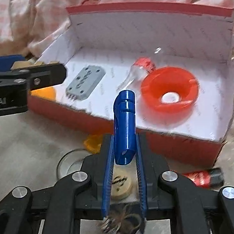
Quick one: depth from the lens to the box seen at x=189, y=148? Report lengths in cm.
16 cm, roughly.
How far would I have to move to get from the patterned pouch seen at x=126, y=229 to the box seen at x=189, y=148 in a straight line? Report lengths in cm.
About 9 cm.
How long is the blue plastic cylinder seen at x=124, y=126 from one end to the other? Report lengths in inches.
2 in, roughly.
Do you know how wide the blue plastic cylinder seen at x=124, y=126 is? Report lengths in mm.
roughly 14 mm
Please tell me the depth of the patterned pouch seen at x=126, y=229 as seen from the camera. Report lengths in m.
About 0.12 m from the camera.
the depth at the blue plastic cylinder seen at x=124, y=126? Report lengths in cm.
I'd estimate 12 cm.
